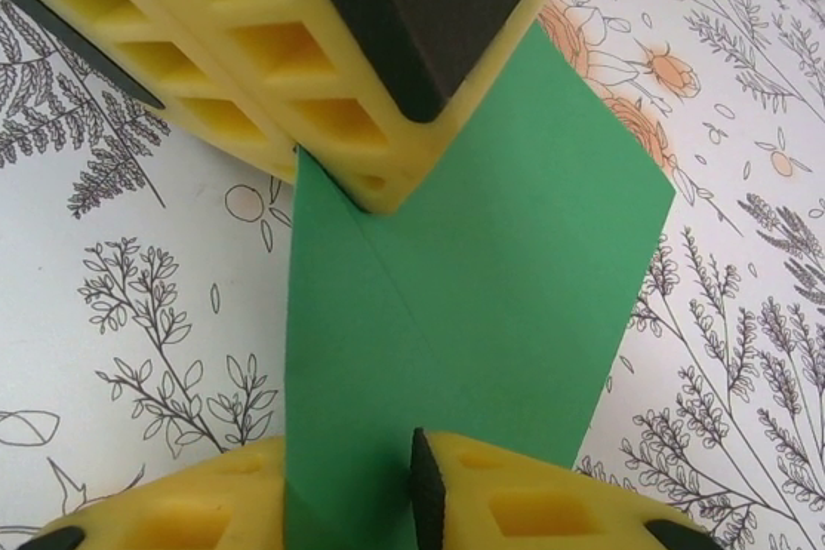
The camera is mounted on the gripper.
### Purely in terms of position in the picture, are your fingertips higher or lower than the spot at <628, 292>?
lower

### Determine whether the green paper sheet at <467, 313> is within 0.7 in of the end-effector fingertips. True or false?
false

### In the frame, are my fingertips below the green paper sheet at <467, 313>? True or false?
true

